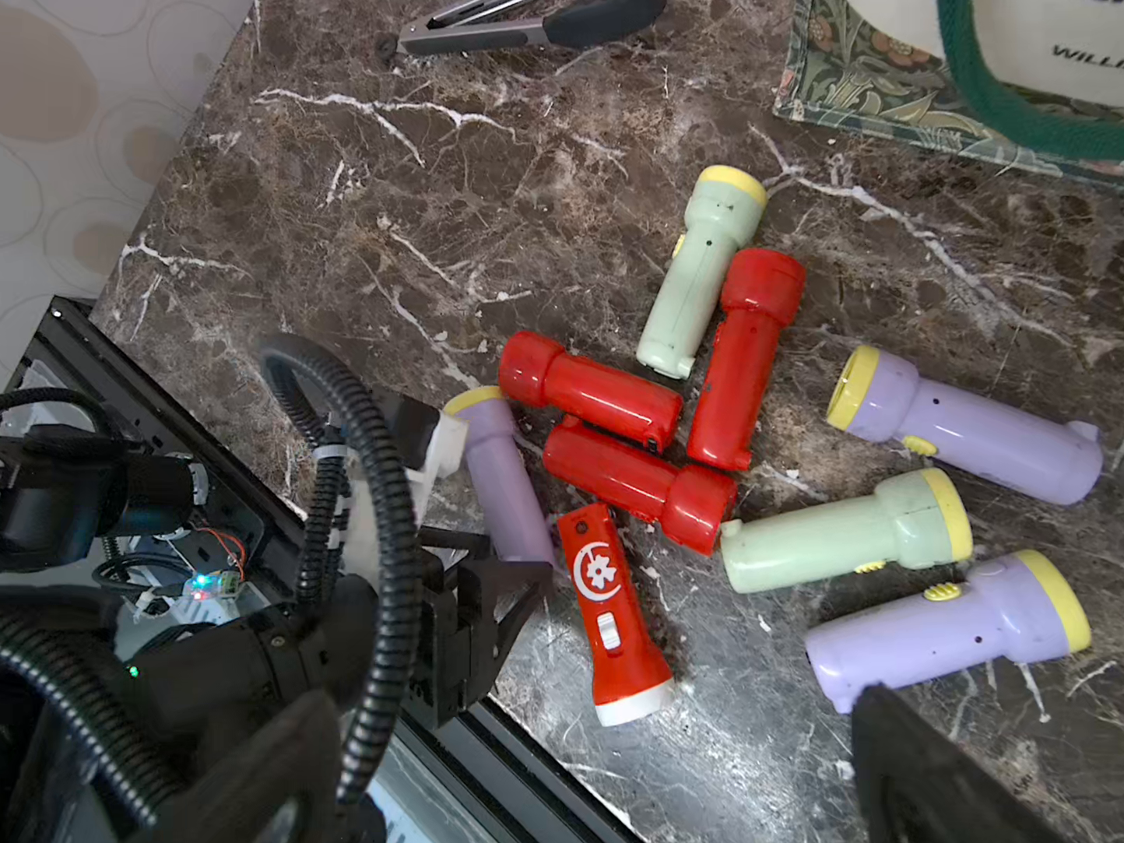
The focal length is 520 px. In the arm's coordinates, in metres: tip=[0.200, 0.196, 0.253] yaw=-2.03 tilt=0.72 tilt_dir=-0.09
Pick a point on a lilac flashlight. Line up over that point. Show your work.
Lilac flashlight: pixel (1013, 613)
Spot straight below the gripper: (714, 587)
Gap right in the image ≈ 0.141 m
Gap up in the image ≈ -0.003 m
Image right, in the arm's axes = (cos(yaw), sin(yaw)) = (cos(-2.03), sin(-2.03)) = (-0.443, -0.896)
Image up, in the arm's axes = (-sin(yaw), cos(yaw)) = (0.896, -0.443)
Move = gap right · image right + gap up · image up = 0.141 · (-0.443, -0.896) + (-0.003) · (0.896, -0.443) = (-0.065, -0.125) m
Goal = tip + move = (0.200, 0.196) + (-0.065, -0.125) = (0.135, 0.071) m
Length of the move = √((-0.065)² + (-0.125)²) = 0.141 m
Lined up before moving (within 0.02 m)? 0.141 ≥ 0.02, so no
